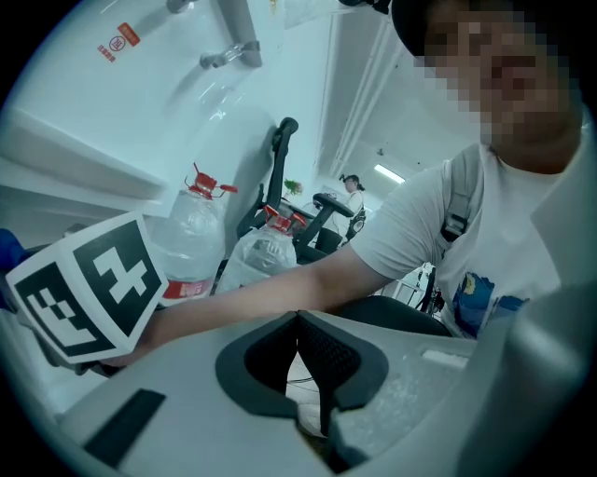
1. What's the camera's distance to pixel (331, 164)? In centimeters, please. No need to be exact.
Approximately 367 cm.
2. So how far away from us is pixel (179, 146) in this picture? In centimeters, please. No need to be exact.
Pixel (179, 146) sits about 16 cm away.
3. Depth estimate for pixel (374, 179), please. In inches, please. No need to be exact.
I'd say 143 in.
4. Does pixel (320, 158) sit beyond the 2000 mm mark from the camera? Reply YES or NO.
YES
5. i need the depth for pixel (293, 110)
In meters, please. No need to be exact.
It's about 0.94 m away.
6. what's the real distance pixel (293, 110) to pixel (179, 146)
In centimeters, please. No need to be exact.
I get 121 cm.
